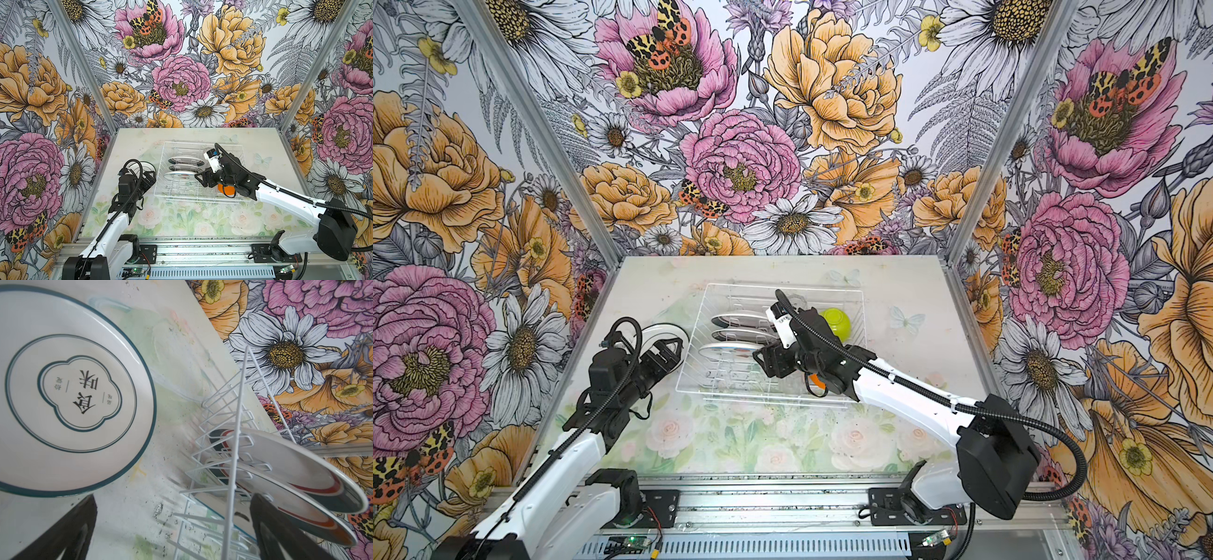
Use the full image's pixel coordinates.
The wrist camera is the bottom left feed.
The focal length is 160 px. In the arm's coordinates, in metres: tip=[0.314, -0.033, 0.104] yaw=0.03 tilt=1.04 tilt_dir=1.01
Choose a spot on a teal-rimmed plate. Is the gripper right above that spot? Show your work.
Teal-rimmed plate: at (53, 389)
Going straight down, the gripper lands at: (105, 492)
Offset right in the picture ~ -0.062 m
Offset up in the picture ~ 0.087 m
Picture right, in the arm's axes = (cos(yaw), sin(yaw)) = (cos(0.03), sin(0.03)) = (1.000, 0.030)
Picture up, in the arm's axes = (-sin(yaw), cos(yaw)) = (-0.030, 1.000)
Move = offset right * picture right + offset up * picture up = -0.062 * (1.000, 0.030) + 0.087 * (-0.030, 1.000) = (-0.065, 0.085) m
New position = tip + move = (0.314, -0.033) + (-0.065, 0.085) = (0.249, 0.052) m
Length of the move = sqrt((-0.065)**2 + 0.085**2) = 0.107 m
Lined up (within 0.02 m)? 0.107 >= 0.02, so no
